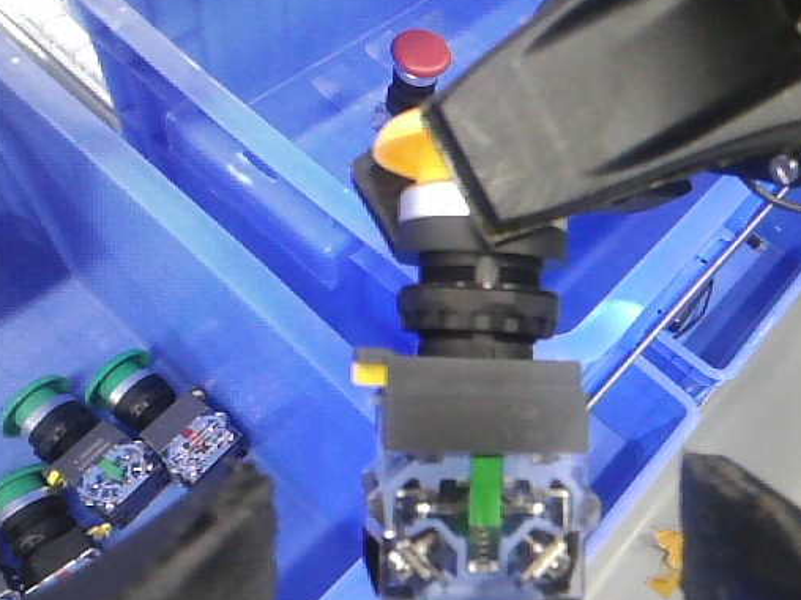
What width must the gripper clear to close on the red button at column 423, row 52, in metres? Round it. 0.04 metres, roughly.
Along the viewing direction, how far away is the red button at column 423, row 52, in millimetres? Around 501 millimetres.
